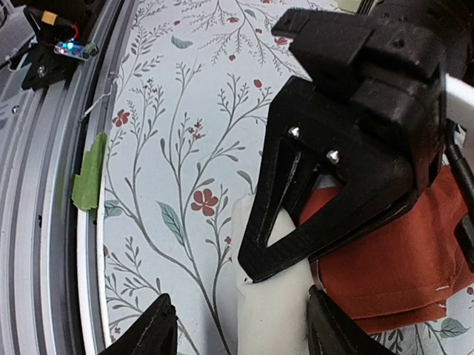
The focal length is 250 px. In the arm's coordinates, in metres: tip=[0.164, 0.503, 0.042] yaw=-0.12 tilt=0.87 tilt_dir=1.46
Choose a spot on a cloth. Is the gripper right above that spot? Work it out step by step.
Cloth: pixel (394, 277)
Where the gripper would land: (242, 303)
Error right in the image ≈ 0.084 m
Error up in the image ≈ 0.003 m
Image right, in the arm's axes = (cos(yaw), sin(yaw)) = (cos(-0.12), sin(-0.12)) = (0.993, -0.120)
Image up, in the arm's axes = (-sin(yaw), cos(yaw)) = (0.120, 0.993)
Move = error right × image right + error up × image up = 0.084 × (0.993, -0.120) + 0.003 × (0.120, 0.993) = (0.084, -0.007) m
Goal = tip + move = (0.164, 0.503) + (0.084, -0.007) = (0.248, 0.496) m
Length of the move = √(0.084² + (-0.007)²) = 0.084 m
Lined up (within 0.02 m)? 0.084 ≥ 0.02, so no
